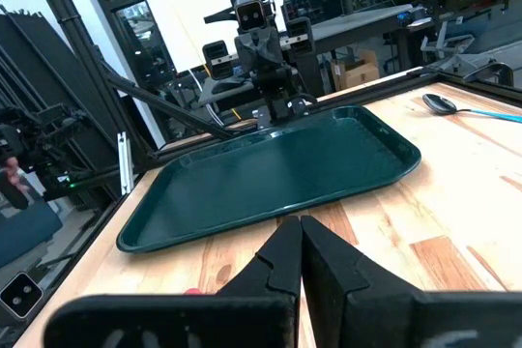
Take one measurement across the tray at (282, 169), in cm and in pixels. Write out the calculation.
True span ~ 44.3 cm
Edge pixels: (134, 211), (400, 135)
Span in pixels = sqrt((400 - 134)**2 + (211 - 135)**2) = 277 px
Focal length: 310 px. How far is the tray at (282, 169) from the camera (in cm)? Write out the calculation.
Depth = focal length * true span / span in pixels = 310 * 44.3 / 277 = 49.6 cm
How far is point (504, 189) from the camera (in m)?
0.339
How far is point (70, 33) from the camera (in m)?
0.635
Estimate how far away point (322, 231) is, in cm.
9.0
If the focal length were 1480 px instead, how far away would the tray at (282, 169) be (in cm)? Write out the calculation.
Depth = focal length * true span / span in pixels = 1480 * 44.3 / 277 = 236.7 cm
